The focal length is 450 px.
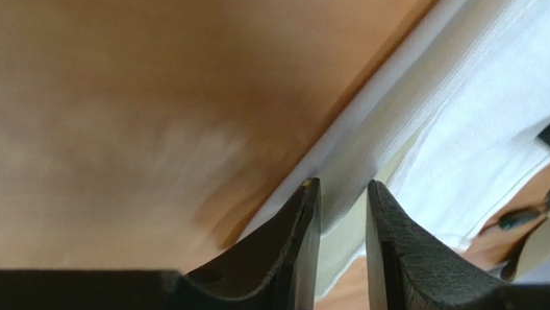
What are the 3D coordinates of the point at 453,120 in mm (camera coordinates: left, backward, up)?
(-77, -185, 15)

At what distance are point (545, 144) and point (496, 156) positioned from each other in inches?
1.72

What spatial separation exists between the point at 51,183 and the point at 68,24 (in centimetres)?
4.2

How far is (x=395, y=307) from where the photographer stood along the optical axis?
0.242 feet

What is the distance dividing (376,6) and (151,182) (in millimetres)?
76

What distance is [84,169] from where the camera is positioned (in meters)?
0.112

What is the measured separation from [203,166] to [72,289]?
3.79 inches

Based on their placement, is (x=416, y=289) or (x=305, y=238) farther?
(x=305, y=238)

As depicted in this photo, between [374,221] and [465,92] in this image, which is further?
[465,92]

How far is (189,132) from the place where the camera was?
0.388ft

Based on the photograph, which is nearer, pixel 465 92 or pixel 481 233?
pixel 465 92

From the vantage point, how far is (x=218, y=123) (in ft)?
0.397

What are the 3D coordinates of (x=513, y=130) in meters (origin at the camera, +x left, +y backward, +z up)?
(-0.123, -0.216, 0.012)

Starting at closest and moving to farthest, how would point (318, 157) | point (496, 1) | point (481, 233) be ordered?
point (496, 1) → point (318, 157) → point (481, 233)

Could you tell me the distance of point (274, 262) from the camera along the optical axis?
0.270ft

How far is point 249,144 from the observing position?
0.133 meters

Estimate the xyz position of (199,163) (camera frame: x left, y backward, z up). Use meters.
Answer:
(0.020, -0.129, -0.002)

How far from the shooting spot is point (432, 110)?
15.9cm

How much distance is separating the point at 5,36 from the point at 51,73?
0.034 ft

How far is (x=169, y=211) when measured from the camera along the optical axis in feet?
0.459

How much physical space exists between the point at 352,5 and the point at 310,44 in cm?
1.4

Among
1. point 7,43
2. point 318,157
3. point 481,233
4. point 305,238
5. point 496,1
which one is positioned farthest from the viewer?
point 481,233

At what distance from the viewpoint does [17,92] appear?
0.089 m
